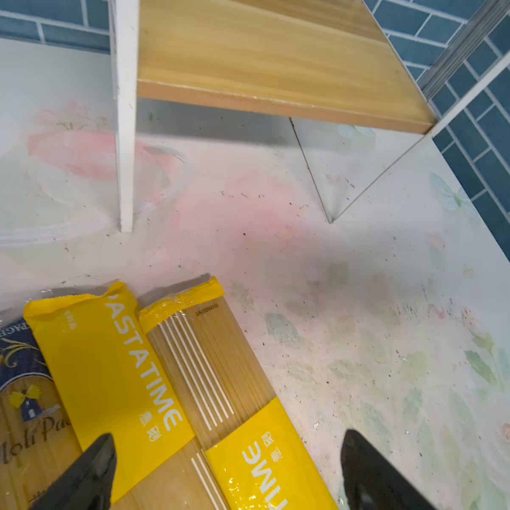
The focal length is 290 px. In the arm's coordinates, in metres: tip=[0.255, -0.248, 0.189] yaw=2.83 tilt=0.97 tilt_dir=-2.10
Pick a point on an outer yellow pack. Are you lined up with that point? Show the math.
Outer yellow pack: at (117, 394)
Going straight down, the gripper lands at: (163, 439)
Error right in the image ≈ -0.040 m
Error up in the image ≈ 0.031 m
Image right, in the arm's axes = (cos(yaw), sin(yaw)) = (cos(2.83), sin(2.83)) = (-0.952, 0.307)
Image up, in the arm's axes = (-sin(yaw), cos(yaw)) = (-0.307, -0.952)
Move = error right × image right + error up × image up = -0.040 × (-0.952, 0.307) + 0.031 × (-0.307, -0.952) = (0.029, -0.042) m
Target = tip + move = (0.255, -0.248) + (0.029, -0.042) = (0.284, -0.290) m
Length of the move = √(0.029² + (-0.042)²) = 0.051 m
Lined up (within 0.02 m)? 0.051 ≥ 0.02, so no
